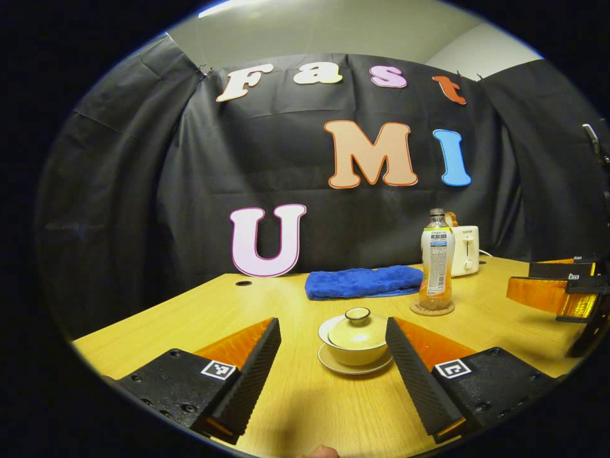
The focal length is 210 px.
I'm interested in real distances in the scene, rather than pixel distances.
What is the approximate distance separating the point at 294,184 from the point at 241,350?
0.710 metres

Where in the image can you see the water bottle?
(436, 261)

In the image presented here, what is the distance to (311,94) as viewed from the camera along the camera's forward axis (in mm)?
748

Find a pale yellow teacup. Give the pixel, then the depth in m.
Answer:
[356, 346], 0.157 m

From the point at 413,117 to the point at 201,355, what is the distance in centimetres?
102.0

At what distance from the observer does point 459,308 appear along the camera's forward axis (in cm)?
26.2

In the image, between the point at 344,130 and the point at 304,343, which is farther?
the point at 344,130

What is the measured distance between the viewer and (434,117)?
0.668 meters

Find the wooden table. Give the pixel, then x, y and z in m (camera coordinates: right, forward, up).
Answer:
(281,299), at (-0.059, 0.451, -0.188)

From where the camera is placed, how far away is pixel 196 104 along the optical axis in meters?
0.745

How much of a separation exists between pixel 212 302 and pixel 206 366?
419 mm

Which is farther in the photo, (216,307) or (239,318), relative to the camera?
(216,307)

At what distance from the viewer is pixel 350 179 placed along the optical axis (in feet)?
2.319

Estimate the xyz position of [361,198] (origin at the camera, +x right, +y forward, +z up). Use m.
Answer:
(0.203, 0.712, 0.129)

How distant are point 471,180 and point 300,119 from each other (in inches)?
31.59

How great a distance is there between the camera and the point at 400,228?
2.287 ft

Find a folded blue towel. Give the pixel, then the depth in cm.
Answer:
[364, 282], 45.7 cm

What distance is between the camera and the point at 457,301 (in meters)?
0.293

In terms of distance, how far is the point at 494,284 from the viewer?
0.314m

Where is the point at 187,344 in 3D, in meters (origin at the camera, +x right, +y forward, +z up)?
(-0.183, 0.217, -0.187)

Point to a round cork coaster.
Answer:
[432,309]

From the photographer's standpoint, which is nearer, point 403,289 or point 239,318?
point 239,318
